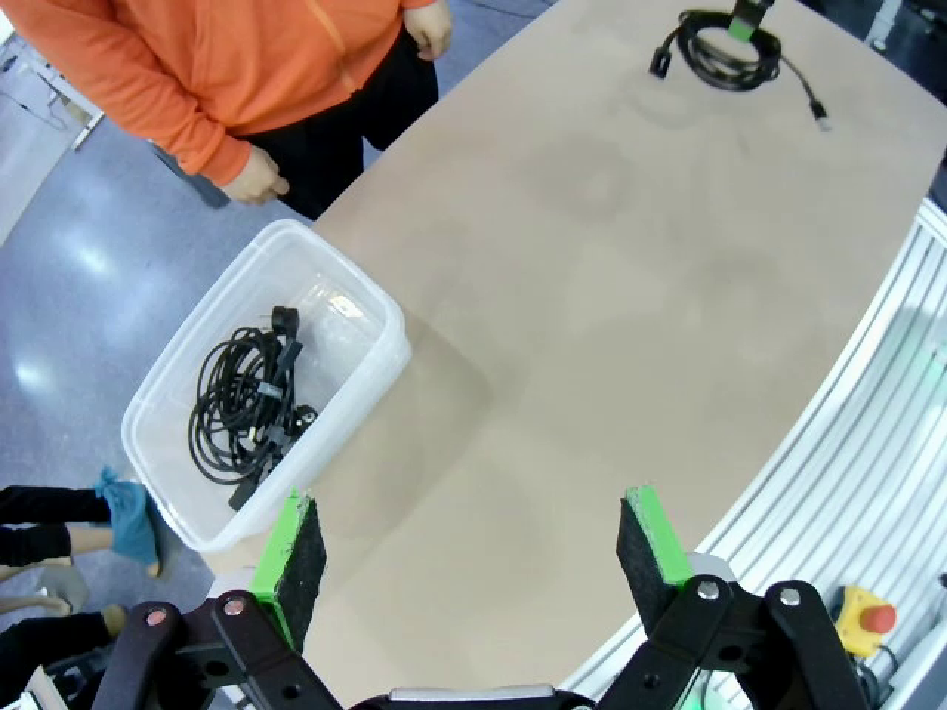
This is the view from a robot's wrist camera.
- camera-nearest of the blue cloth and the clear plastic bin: The clear plastic bin.
